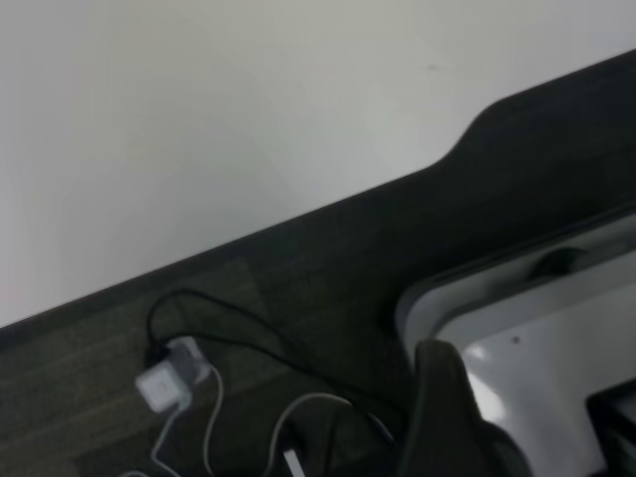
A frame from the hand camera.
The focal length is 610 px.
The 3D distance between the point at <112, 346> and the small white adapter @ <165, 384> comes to 0.6 feet.
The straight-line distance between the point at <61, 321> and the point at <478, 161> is 3.0 feet.
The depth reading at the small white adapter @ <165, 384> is 3.8 feet.
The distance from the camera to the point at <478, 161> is 4.2 feet.
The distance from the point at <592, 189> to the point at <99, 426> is 3.7 feet.
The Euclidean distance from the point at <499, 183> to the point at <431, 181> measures 0.5 feet.
